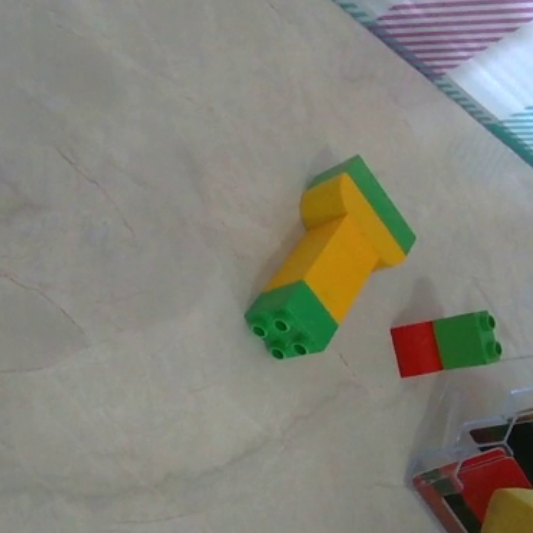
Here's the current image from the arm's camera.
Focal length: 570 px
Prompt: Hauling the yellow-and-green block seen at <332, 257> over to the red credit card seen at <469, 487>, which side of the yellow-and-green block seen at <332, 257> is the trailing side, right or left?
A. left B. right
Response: A.

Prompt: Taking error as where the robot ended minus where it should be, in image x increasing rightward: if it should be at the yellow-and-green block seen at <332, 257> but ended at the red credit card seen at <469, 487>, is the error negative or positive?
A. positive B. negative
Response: A.

